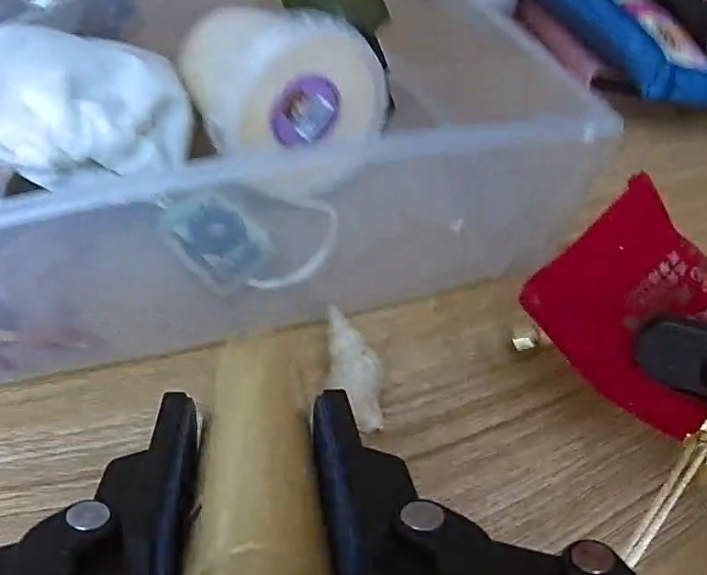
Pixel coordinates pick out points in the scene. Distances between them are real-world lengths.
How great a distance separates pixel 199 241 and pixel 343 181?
3.8cm

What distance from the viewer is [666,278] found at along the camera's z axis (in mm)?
127

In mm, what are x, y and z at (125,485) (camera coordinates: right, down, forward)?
(-37, 34, 85)

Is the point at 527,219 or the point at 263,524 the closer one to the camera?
the point at 263,524

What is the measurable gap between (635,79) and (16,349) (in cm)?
32.6

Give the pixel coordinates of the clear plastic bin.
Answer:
[443, 197]

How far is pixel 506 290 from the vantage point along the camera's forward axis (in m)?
0.212

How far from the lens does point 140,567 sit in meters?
0.068

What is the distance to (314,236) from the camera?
0.488ft

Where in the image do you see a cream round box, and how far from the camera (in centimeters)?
(286, 87), 18.1 centimeters

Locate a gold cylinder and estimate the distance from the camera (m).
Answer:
(259, 556), 0.071 m

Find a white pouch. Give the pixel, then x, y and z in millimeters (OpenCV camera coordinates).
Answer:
[75,106], at (-86, -58, 156)

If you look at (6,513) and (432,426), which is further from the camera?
(432,426)

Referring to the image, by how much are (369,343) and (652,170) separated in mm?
213

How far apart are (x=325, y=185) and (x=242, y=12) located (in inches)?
4.53

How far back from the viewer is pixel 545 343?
0.198 m

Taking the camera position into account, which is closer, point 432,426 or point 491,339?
point 432,426

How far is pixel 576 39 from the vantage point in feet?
1.070

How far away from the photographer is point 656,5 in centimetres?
30.0

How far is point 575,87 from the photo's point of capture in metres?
0.165

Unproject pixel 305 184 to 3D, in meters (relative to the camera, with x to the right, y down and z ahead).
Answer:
(-0.011, -0.024, 0.129)
